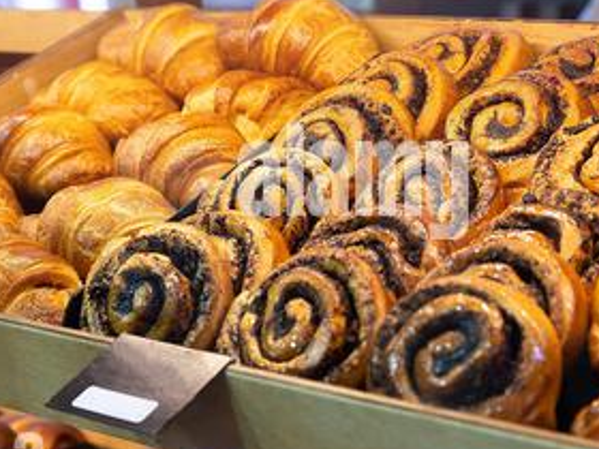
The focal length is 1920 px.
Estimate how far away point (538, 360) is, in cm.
96.5
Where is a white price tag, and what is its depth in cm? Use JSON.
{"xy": [114, 405], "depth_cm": 106.0}
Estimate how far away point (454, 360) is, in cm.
98.1
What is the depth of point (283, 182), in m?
1.226
